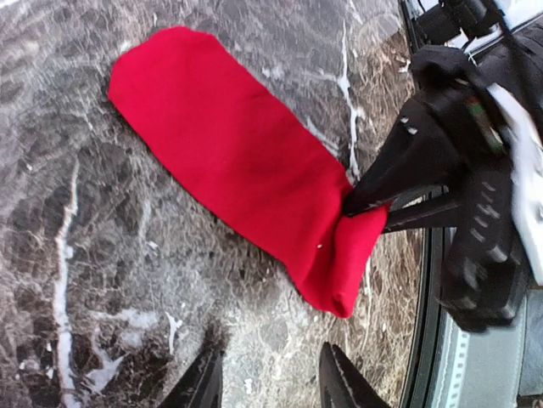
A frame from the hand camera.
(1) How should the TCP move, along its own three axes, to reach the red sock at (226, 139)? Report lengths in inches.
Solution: Go 0.8 inches left, 2.2 inches up and 3.2 inches forward.
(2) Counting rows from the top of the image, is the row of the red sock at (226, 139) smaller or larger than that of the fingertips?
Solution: The row number is smaller for the red sock at (226, 139).
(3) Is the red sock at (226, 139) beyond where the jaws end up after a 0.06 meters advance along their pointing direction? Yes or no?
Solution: Yes
